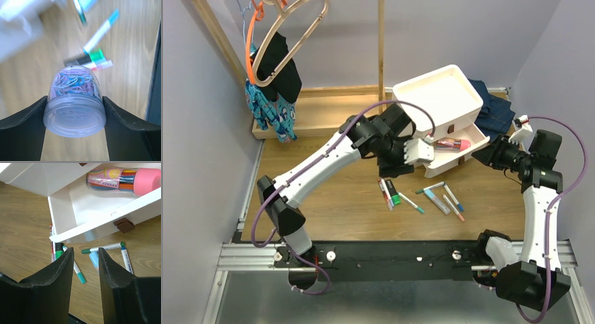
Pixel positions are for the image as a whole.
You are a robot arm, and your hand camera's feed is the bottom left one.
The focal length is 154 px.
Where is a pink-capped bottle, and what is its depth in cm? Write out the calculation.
Pixel: (126, 180)
Endpoints: (126, 191), (126, 169)
Size in pixels = 191 − 169 = 22 px
Actual size ≈ 3.5 cm
Depth = focal length × actual size ÷ size in pixels = 154 × 3.5 ÷ 22 = 24.5 cm
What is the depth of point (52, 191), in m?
0.28
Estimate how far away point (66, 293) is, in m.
0.10
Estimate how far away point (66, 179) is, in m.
0.26
